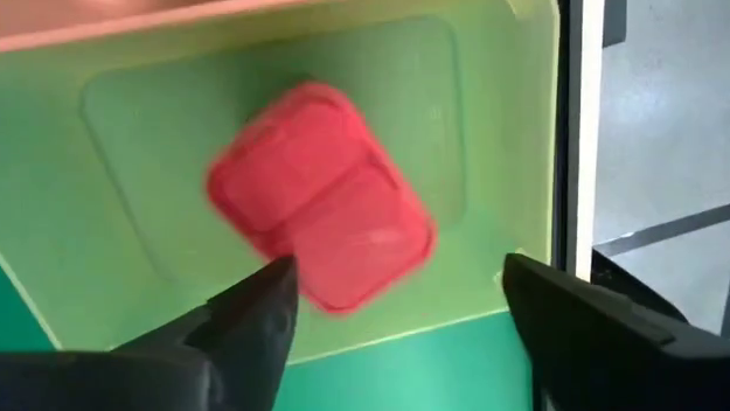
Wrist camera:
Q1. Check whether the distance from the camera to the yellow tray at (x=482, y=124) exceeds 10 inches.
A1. No

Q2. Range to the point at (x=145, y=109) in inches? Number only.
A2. 6.4

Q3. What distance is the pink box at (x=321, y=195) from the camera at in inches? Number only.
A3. 4.3

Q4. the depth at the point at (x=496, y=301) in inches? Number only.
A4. 6.2

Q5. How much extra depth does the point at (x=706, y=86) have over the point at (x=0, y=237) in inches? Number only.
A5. 37.6

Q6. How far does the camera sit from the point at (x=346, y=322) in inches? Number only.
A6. 6.2

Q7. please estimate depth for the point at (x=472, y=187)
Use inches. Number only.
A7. 7.4

